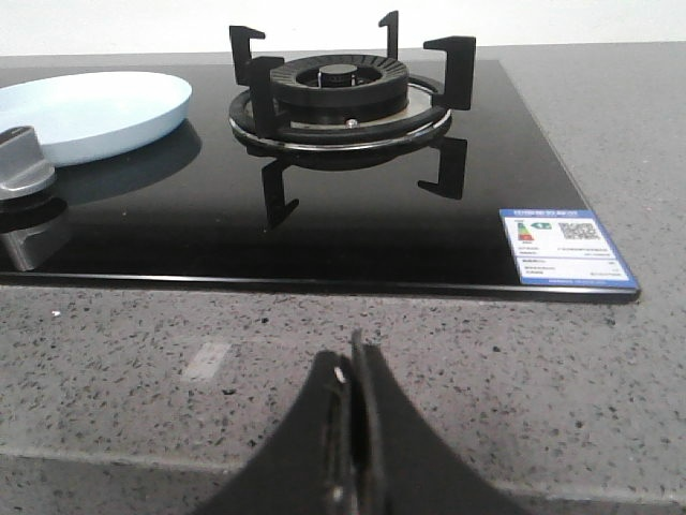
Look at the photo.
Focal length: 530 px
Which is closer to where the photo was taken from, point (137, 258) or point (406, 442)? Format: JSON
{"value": "point (406, 442)"}
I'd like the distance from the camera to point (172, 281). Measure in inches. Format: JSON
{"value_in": 9.4}
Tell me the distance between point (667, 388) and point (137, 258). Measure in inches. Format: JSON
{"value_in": 8.9}
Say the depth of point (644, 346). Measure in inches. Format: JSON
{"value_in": 7.9}
